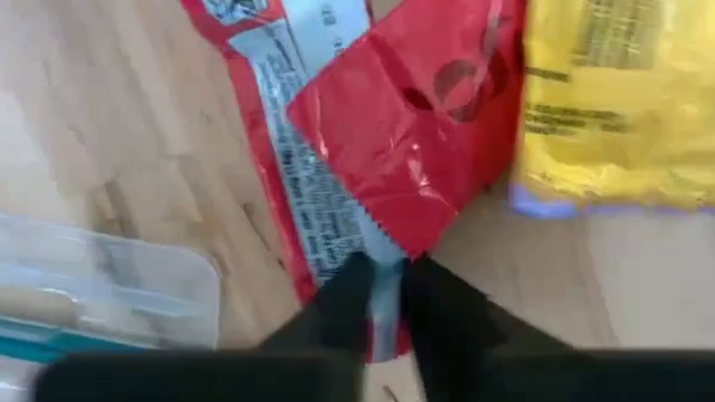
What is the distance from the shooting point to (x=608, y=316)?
0.331ft

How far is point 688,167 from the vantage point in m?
0.074

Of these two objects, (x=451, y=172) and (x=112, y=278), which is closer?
(x=451, y=172)

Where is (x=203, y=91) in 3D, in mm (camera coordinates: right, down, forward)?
(-37, -27, 93)

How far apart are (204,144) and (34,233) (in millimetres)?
57

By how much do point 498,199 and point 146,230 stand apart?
0.299ft

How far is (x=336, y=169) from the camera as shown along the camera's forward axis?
0.084 metres

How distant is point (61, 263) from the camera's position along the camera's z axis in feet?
0.348

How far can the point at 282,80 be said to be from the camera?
88mm

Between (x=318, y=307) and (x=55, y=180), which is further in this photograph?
(x=55, y=180)

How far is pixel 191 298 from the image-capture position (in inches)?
4.19

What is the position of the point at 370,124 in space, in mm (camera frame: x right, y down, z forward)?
(3, -16, 81)

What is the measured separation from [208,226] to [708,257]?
0.127 m

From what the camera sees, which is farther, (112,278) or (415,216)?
(112,278)

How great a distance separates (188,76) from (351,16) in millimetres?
42

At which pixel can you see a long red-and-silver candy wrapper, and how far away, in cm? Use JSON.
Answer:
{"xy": [365, 147], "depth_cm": 8.2}

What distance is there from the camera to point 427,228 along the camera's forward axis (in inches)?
3.23

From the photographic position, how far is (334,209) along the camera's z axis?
9.1 centimetres
